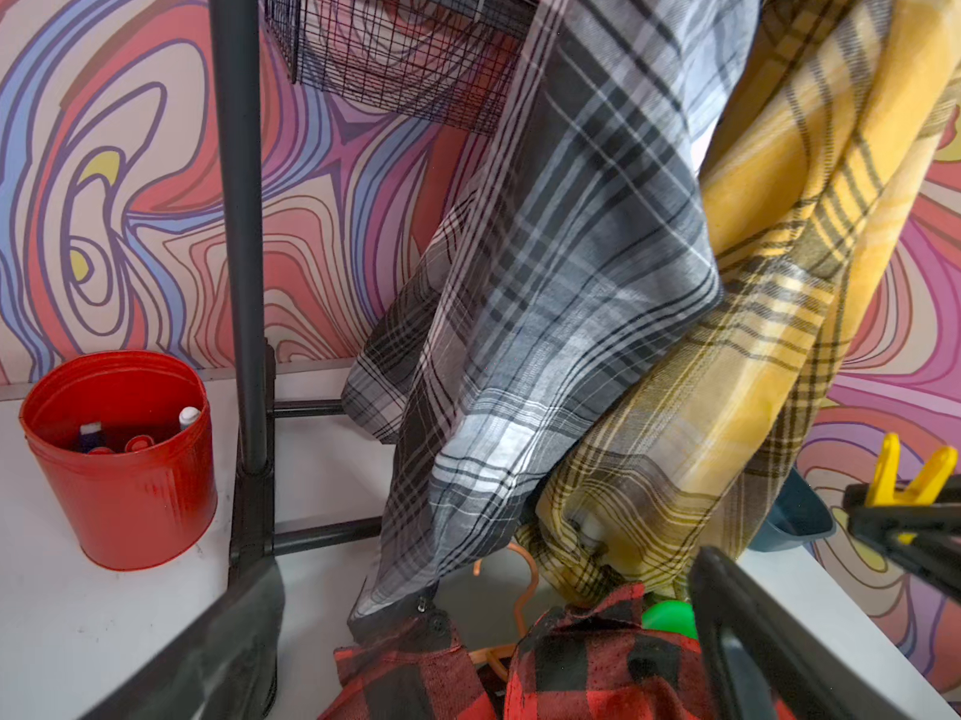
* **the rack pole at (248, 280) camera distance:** 11 in.
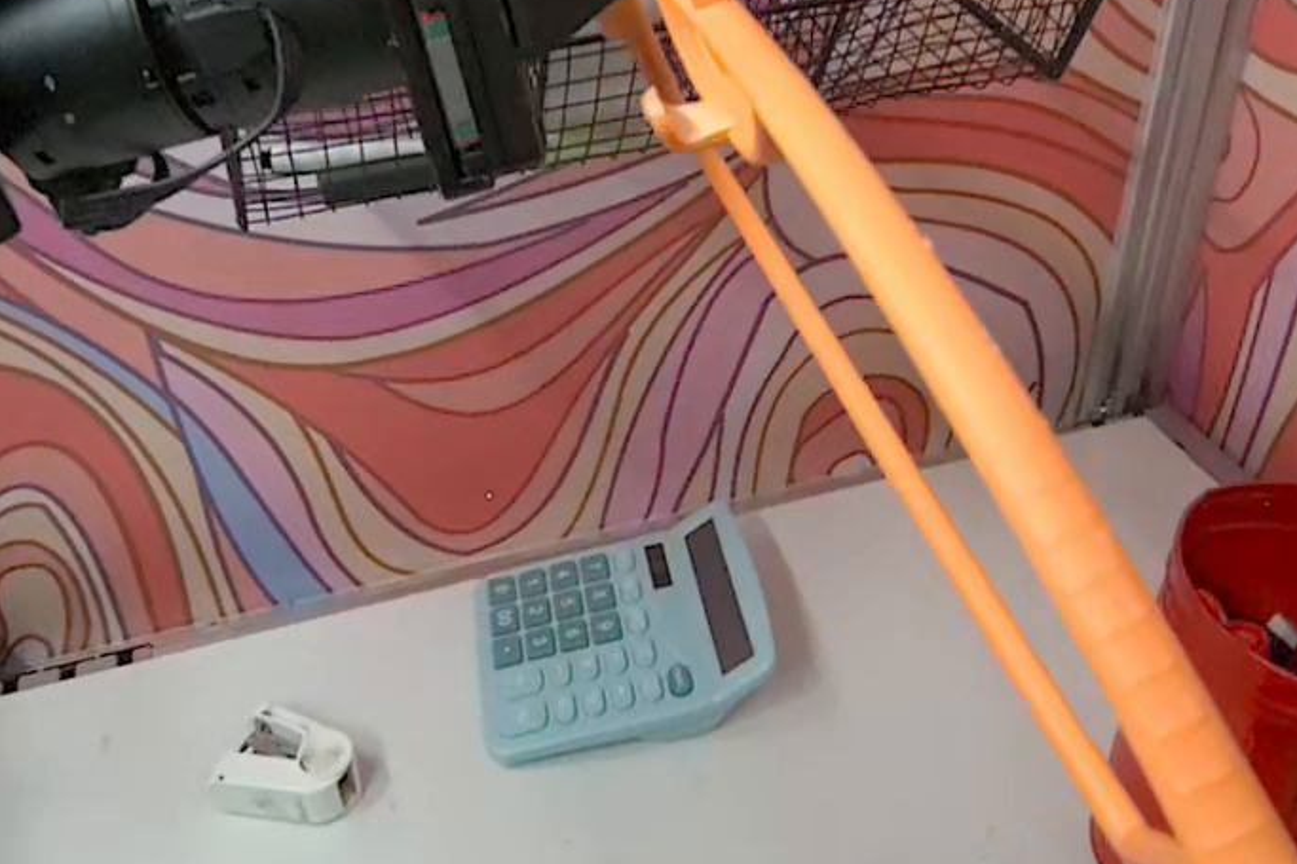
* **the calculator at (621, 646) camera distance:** 25 in.
